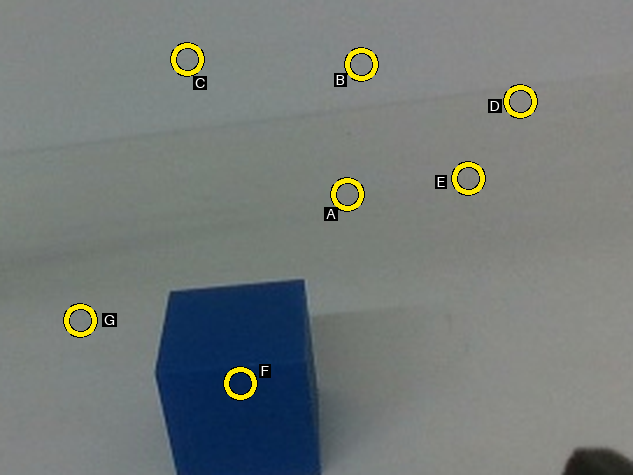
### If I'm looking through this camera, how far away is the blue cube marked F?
Seen from the camera, the blue cube marked F lies at a depth of 33.3 cm.

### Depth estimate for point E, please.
Along the camera's viewing axis, point E is 55.4 cm out.

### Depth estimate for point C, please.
The z-distance from the camera to point C is 62.5 cm.

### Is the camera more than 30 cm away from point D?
yes

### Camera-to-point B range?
The distance from the camera to point B is 63.4 cm.

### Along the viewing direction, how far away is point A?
The z-distance from the camera to point A is 54.9 cm.

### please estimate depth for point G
In camera coordinates, point G has a depth of 46.7 cm.

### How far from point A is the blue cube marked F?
Point A lies at a distance from the blue cube marked F of about 23.0 cm.

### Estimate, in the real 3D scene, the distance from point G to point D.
The straight-line distance between point G and point D is 30.0 cm.

